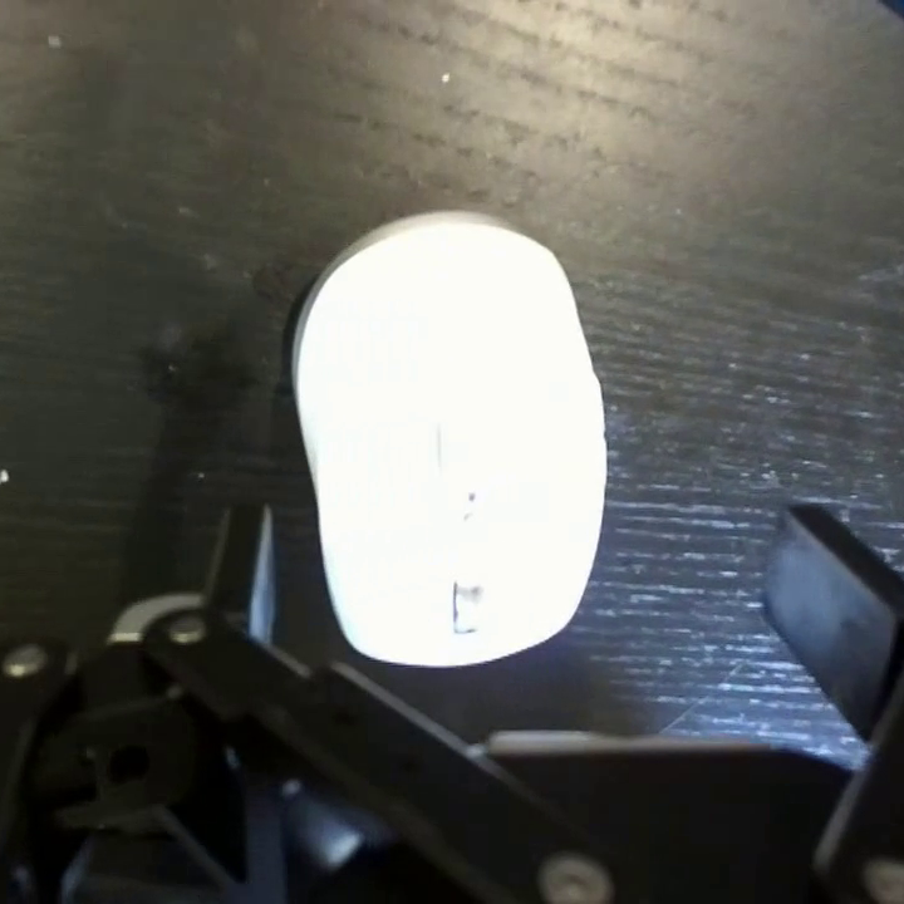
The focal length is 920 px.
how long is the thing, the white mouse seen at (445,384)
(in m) 0.095 metres
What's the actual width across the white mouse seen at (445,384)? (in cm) 6.2 centimetres
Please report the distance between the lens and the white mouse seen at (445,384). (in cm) 18.5 centimetres
